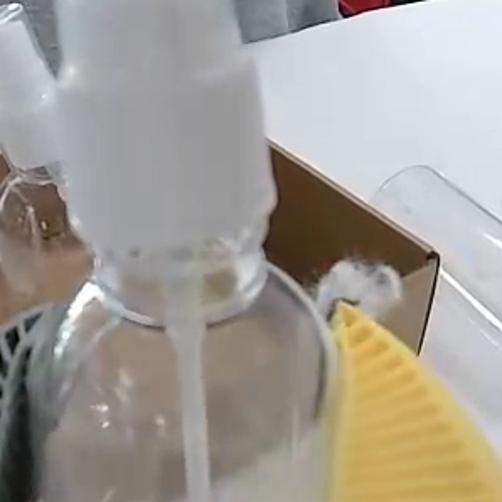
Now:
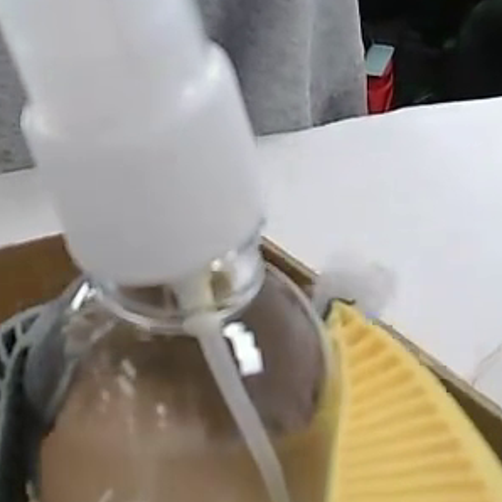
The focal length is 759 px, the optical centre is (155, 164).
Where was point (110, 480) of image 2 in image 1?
moved
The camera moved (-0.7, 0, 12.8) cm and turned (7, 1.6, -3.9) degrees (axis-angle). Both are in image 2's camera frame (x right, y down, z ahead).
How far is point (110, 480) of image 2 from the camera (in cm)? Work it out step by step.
Same point in image 1: it moved, so can't triangulate
Depth by eye ≈ 9.1 cm
